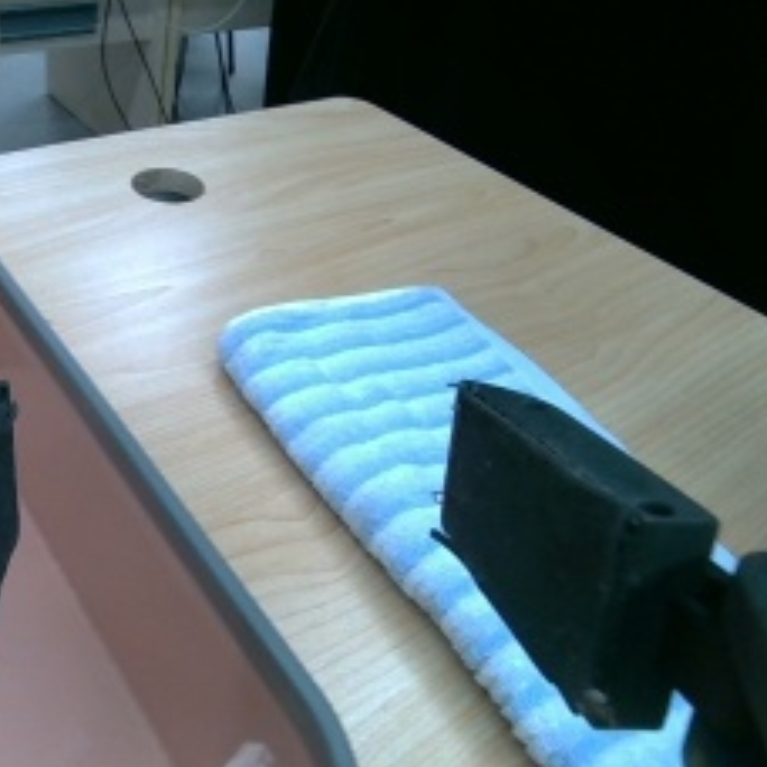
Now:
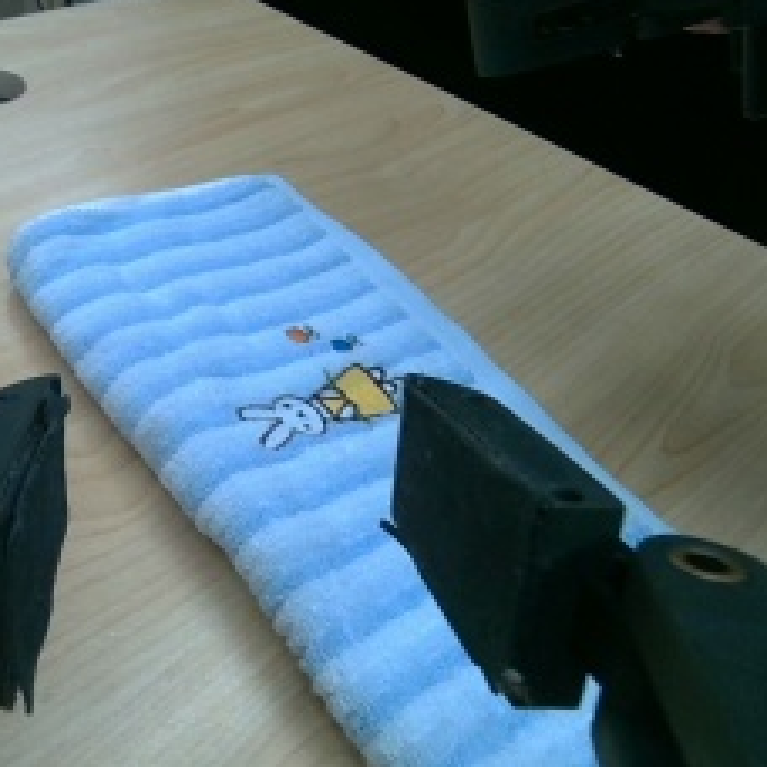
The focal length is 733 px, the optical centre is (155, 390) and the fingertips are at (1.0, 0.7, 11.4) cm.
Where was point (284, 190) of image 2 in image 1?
[449, 302]
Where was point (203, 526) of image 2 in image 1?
[411, 588]
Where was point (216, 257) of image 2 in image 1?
[397, 358]
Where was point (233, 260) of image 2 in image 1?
[411, 362]
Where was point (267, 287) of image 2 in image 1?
[442, 388]
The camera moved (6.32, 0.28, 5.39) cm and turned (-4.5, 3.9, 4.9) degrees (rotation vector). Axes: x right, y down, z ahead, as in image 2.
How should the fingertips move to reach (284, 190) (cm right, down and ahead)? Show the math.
In image 1: (449, 302)
Lens distortion: small
Without the rotation = (449, 302) rotated by (4.5, -3.9, -4.9) degrees = (385, 223)
Parallax in x = 385 − 284 = 101 px
Pixels from centre = 385 − 155 = 230 px
Depth = (focal length × move right − pixels from centre × move ahead) ÷ parallax = (733 × 6.32 − 230 × 5.39) ÷ 101 = (4632.56 − 1239.7) ÷ 101 = 3392.86 ÷ 101 = 33.6 cm
Right of the camera = (x − centre x) × depth ÷ focal length = (284 − 155) × 33.6 ÷ 733 = 5.9 cm
Down from the camera = (y − centre y) × depth ÷ focal length = (190 − 390) × 33.6 ÷ 733 = -9.2 cm
Offset = (right, down, depth) − fingertips = (5.9, -9.2, 33.6) − (1.0, 0.7, 11.4) = (4.9, -9.9, 22.2) cm
Between the fingers? no
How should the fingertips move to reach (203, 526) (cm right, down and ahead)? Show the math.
In image 1: (411, 588)
Lens distortion: small
Without the rotation = (411, 588) rotated by (4.5, -3.9, -4.9) degrees = (365, 504)
Parallax in x = 365 − 203 = 162 px
Pixels from centre = 365 − 155 = 210 px
Depth = (focal length × move right − pixels from centre × move ahead) ÷ parallax = (733 × 6.32 − 210 × 5.39) ÷ 162 = (4632.56 − 1131.9) ÷ 162 = 3500.66 ÷ 162 = 21.6 cm
Right of the camera = (x − centre x) × depth ÷ focal length = (203 − 155) × 21.6 ÷ 733 = 1.4 cm
Down from the camera = (y − centre y) × depth ÷ focal length = (526 − 390) × 21.6 ÷ 733 = 4.0 cm
Offset = (right, down, depth) − fingertips = (1.4, 4.0, 21.6) − (1.0, 0.7, 11.4) = (0.4, 3.3, 10.2) cm
Between the fingers? no
